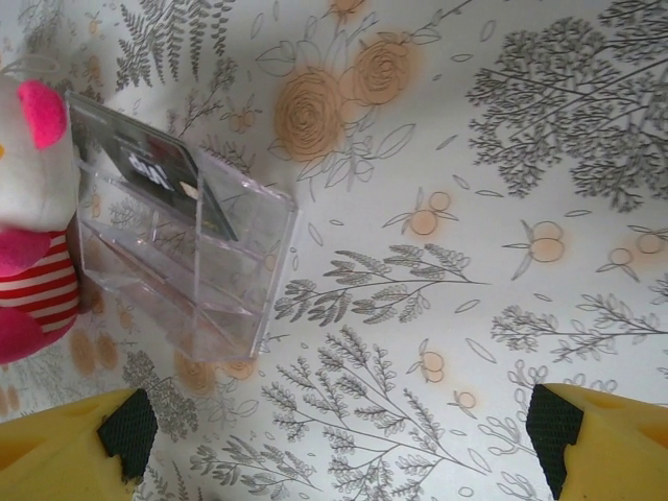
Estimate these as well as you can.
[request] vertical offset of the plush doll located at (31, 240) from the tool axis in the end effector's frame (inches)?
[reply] down by 1.4 in
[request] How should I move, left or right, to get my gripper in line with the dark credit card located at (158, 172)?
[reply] left
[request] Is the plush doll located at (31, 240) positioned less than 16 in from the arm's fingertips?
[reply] yes
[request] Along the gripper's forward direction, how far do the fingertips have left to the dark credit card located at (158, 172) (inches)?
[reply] approx. 4.3 in
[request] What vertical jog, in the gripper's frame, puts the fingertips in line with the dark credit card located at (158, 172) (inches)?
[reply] up by 1.0 in
